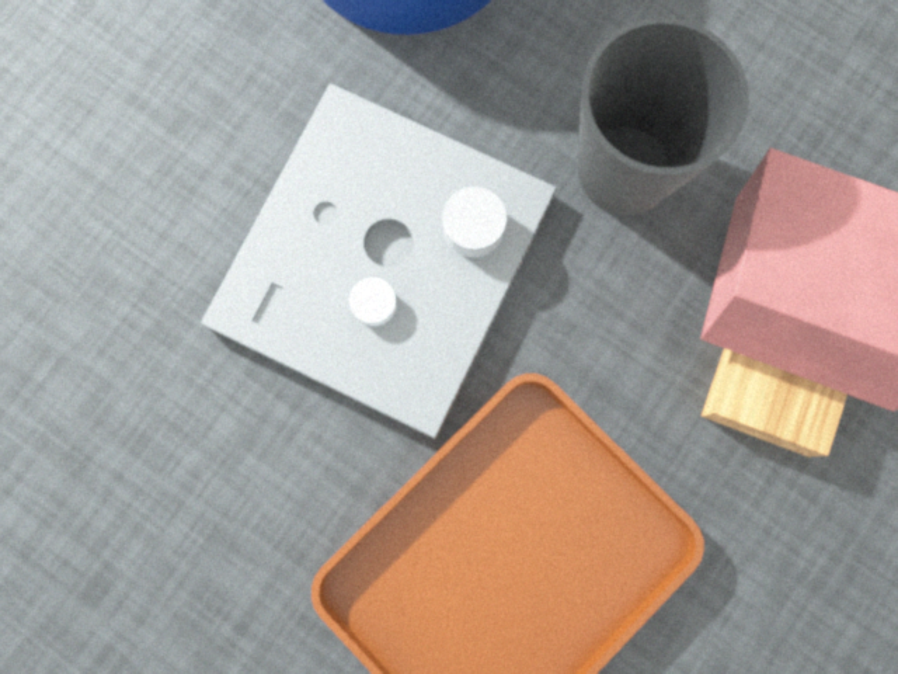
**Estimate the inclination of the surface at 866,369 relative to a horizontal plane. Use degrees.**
70

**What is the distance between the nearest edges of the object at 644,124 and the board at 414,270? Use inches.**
0.6

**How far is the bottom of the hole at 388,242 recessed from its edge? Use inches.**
0.4

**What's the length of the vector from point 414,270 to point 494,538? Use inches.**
5.7

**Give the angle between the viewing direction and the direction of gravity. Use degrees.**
9

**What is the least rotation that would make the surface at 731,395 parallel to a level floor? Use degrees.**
0

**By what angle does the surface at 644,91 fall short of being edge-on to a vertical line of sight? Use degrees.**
7

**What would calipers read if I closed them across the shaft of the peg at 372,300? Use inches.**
0.9

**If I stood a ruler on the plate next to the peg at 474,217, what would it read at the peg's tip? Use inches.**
0.7

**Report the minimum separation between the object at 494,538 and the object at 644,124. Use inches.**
3.9

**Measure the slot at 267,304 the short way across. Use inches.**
0.3

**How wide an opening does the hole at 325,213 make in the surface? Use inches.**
0.5

